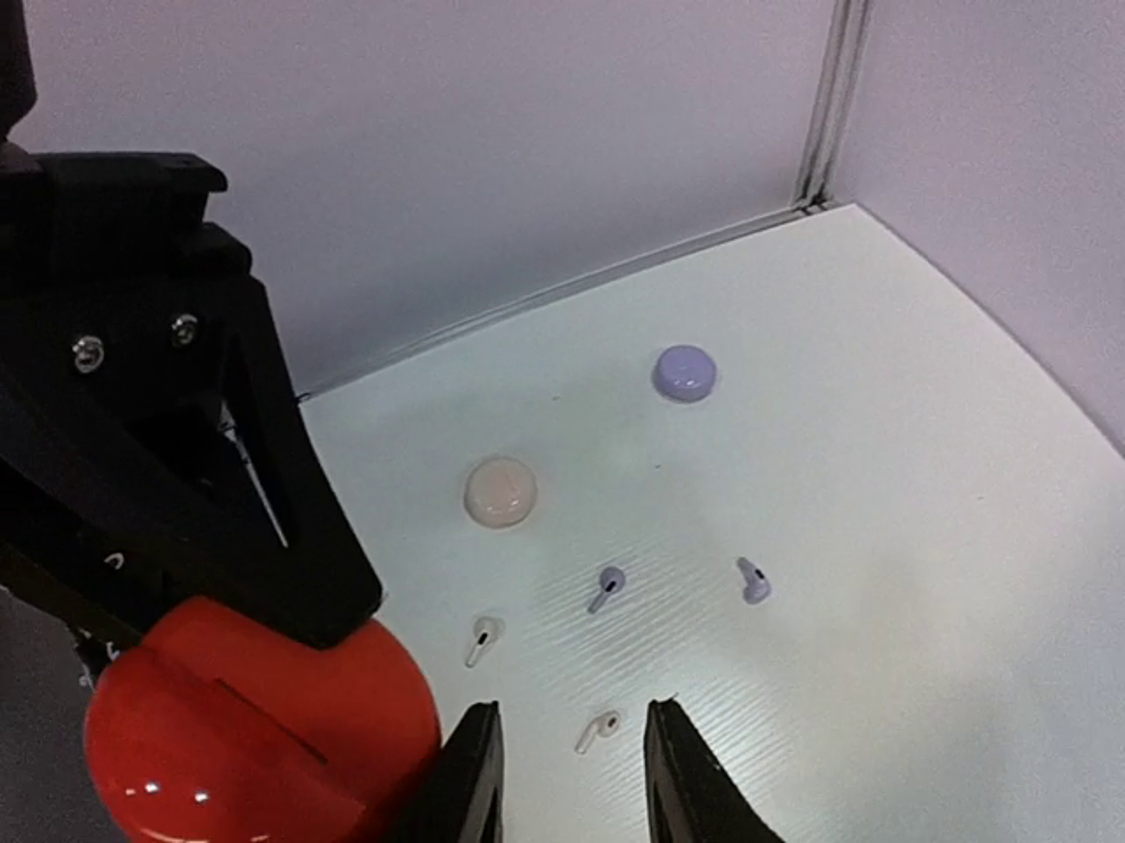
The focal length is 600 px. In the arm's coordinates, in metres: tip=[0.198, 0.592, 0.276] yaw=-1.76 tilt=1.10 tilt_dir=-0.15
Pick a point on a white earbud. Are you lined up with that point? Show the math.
White earbud: pixel (480, 640)
Spot straight below the gripper: (602, 791)
Offset right in the picture ≈ -0.072 m
Offset up in the picture ≈ 0.094 m
Picture right, in the arm's axes = (cos(yaw), sin(yaw)) = (cos(-1.76), sin(-1.76)) = (-0.188, -0.982)
Picture up, in the arm's axes = (-sin(yaw), cos(yaw)) = (0.982, -0.188)
Move = offset right × picture right + offset up × picture up = -0.072 × (-0.188, -0.982) + 0.094 × (0.982, -0.188) = (0.106, 0.053) m
Target = tip + move = (0.198, 0.592) + (0.106, 0.053) = (0.304, 0.645) m
Length of the move = √(0.106² + 0.053²) = 0.119 m
Lined up (within 0.02 m)? 0.119 ≥ 0.02, so no
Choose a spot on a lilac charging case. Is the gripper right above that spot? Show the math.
Lilac charging case: pixel (684, 373)
Spot straight below the gripper: (602, 791)
Offset right in the picture ≈ 0.076 m
Offset up in the picture ≈ 0.298 m
Picture right, in the arm's axes = (cos(yaw), sin(yaw)) = (cos(-1.76), sin(-1.76)) = (-0.188, -0.982)
Picture up, in the arm's axes = (-sin(yaw), cos(yaw)) = (0.982, -0.188)
Move = offset right × picture right + offset up × picture up = 0.076 × (-0.188, -0.982) + 0.298 × (0.982, -0.188) = (0.278, -0.131) m
Target = tip + move = (0.198, 0.592) + (0.278, -0.131) = (0.476, 0.461) m
Length of the move = √(0.278² + (-0.131)²) = 0.307 m
Lined up (within 0.02 m)? 0.307 ≥ 0.02, so no
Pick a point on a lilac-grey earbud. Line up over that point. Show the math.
Lilac-grey earbud: pixel (609, 585)
Spot straight below the gripper: (602, 791)
Offset right in the picture ≈ 0.009 m
Offset up in the picture ≈ 0.131 m
Picture right, in the arm's axes = (cos(yaw), sin(yaw)) = (cos(-1.76), sin(-1.76)) = (-0.188, -0.982)
Picture up, in the arm's axes = (-sin(yaw), cos(yaw)) = (0.982, -0.188)
Move = offset right × picture right + offset up × picture up = 0.009 × (-0.188, -0.982) + 0.131 × (0.982, -0.188) = (0.127, -0.033) m
Target = tip + move = (0.198, 0.592) + (0.127, -0.033) = (0.325, 0.559) m
Length of the move = √(0.127² + (-0.033)²) = 0.131 m
Lined up to begin with (within 0.02 m)? 0.131 ≥ 0.02, so no
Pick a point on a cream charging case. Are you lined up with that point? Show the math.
Cream charging case: pixel (500, 490)
Spot straight below the gripper: (602, 791)
Offset right in the picture ≈ -0.063 m
Offset up in the picture ≈ 0.199 m
Picture right, in the arm's axes = (cos(yaw), sin(yaw)) = (cos(-1.76), sin(-1.76)) = (-0.188, -0.982)
Picture up, in the arm's axes = (-sin(yaw), cos(yaw)) = (0.982, -0.188)
Move = offset right × picture right + offset up × picture up = -0.063 × (-0.188, -0.982) + 0.199 × (0.982, -0.188) = (0.207, 0.024) m
Target = tip + move = (0.198, 0.592) + (0.207, 0.024) = (0.405, 0.616) m
Length of the move = √(0.207² + 0.024²) = 0.208 m
Lined up (within 0.02 m)? 0.208 ≥ 0.02, so no
